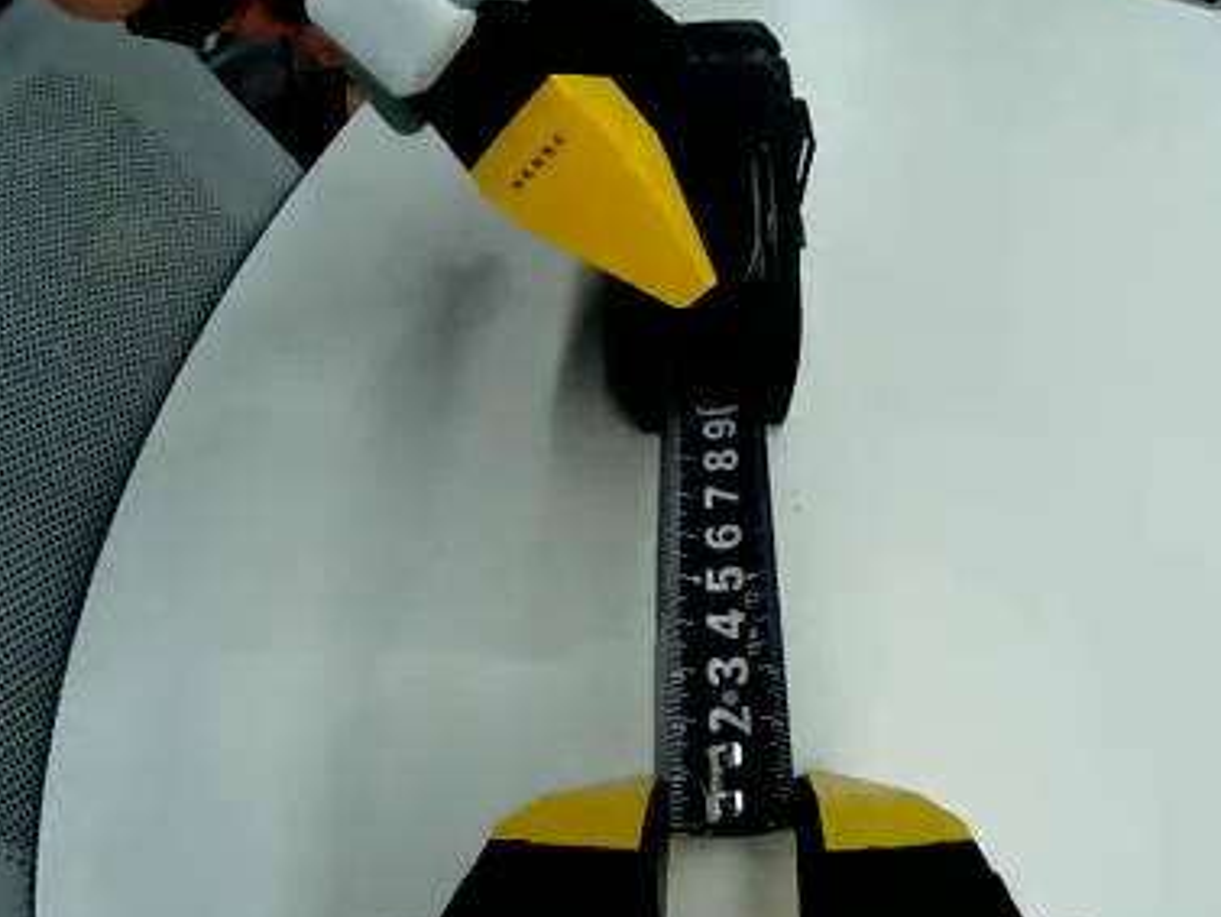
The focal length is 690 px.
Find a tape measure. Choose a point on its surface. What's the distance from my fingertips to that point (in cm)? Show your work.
Where the fingertips would meet: pixel (732, 771), depth ~ 12.5 cm
Tape measure: pixel (727, 759), depth ~ 11.4 cm
Forward = object depth - fingertip depth = 11.4 - 12.5 = -1.1 cm
Right of the fingertips ~ -0.1 cm
Down from the fingertips ~ -0.8 cm
Total distance = sqrt(forward**2 + right**2 + down**2) = sqrt((-1.1)**2 + (-0.1)**2 + (-0.8)**2) = 1.4 cm
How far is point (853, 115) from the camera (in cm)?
26.9
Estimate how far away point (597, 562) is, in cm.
15.9
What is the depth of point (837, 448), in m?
0.17
